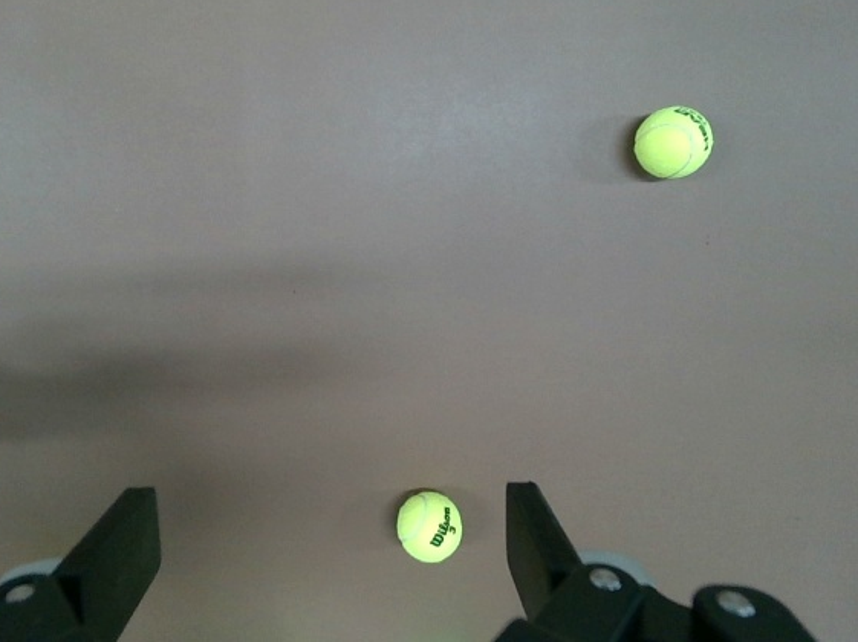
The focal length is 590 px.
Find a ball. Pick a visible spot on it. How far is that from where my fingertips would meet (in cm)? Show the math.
Where the fingertips would meet: at (333, 492), depth ≈ 16.4 cm
Ball: at (672, 141), depth ≈ 53.9 cm
Forward = object depth − fingertip depth = 53.9 − 16.4 = 37.5 cm
Right of the fingertips ≈ 28.6 cm
Down from the fingertips ≈ -18.5 cm
Straight-line distance = √(forward² + right² + down²) = √(37.5² + 28.6² + (-18.5)²) = 50.7 cm
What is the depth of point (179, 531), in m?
0.654
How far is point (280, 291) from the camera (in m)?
0.609
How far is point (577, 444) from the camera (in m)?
0.644
